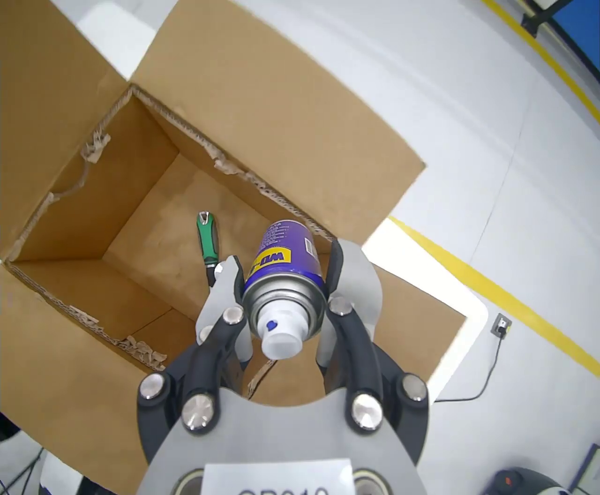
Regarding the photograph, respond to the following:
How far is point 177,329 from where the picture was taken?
1.085 ft

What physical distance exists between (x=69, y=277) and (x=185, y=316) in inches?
6.48

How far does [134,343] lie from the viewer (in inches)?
9.86

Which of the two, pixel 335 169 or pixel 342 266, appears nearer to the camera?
pixel 342 266

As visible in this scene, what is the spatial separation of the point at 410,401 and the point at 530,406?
2046 millimetres

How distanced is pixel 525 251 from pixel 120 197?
6.054 feet

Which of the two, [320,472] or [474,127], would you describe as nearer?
[320,472]

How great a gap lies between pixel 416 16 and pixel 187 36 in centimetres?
165.3

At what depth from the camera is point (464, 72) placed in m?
1.178

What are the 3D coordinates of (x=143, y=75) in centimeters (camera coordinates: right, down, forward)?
(-15.3, -17.9, 22.2)

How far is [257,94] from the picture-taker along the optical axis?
227 millimetres

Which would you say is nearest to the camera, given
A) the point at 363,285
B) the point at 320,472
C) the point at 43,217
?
the point at 320,472

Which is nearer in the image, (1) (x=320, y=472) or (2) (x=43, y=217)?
(1) (x=320, y=472)

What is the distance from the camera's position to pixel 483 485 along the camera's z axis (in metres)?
1.168

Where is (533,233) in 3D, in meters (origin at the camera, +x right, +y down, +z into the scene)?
(1.435, -0.089, 1.234)

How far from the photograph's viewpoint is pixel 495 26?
1220mm

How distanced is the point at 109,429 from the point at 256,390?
0.150 metres

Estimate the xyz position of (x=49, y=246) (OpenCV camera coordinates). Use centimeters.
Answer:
(-28.7, -0.3, 25.8)

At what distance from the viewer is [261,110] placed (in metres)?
0.230

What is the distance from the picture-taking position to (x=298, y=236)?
0.481 feet

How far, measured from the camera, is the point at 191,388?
6.2 centimetres

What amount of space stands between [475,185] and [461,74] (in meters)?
0.648

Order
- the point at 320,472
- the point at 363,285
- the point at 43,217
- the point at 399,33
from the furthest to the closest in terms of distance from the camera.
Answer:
the point at 399,33 → the point at 43,217 → the point at 363,285 → the point at 320,472
